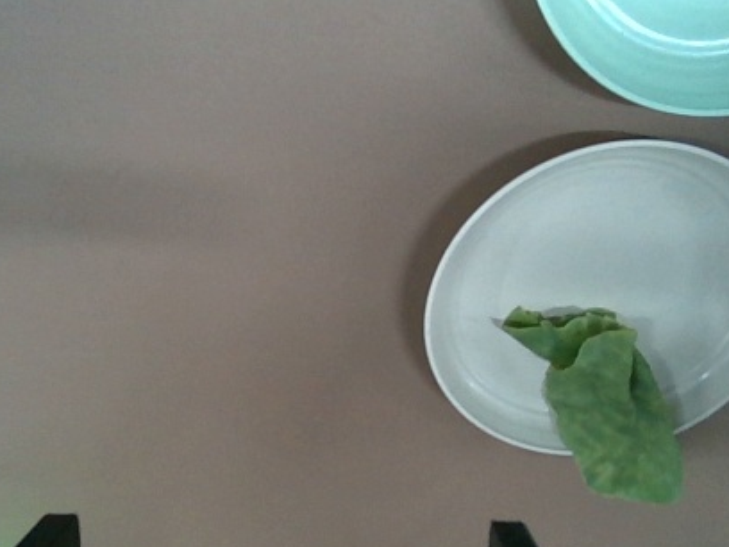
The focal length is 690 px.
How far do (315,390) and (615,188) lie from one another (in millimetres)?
211

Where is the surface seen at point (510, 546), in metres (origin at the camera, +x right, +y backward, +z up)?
(0.028, -0.135, -0.053)

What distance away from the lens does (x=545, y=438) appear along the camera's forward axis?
435 millimetres

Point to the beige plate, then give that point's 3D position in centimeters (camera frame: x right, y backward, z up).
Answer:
[560,252], at (10.8, -39.0, 1.1)

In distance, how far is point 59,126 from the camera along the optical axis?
0.35 metres

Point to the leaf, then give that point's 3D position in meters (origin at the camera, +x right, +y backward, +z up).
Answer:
[610, 410], at (0.142, -0.406, -0.080)

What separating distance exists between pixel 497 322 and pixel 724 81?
0.17 meters

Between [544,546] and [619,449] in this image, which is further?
[544,546]

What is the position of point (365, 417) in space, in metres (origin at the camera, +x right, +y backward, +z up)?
(0.000, -0.445, -0.093)

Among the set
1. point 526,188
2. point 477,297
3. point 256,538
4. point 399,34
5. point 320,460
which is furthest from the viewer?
point 256,538

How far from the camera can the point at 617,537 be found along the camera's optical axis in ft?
1.63

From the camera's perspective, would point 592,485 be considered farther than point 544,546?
No

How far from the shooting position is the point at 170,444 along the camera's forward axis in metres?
0.45

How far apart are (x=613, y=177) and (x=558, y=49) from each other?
7.4 centimetres

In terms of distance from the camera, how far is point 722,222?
0.38m

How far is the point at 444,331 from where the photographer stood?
15.67 inches

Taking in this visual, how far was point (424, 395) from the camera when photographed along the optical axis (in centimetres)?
43.8

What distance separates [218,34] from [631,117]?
21.1cm

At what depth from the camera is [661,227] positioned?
0.38 meters
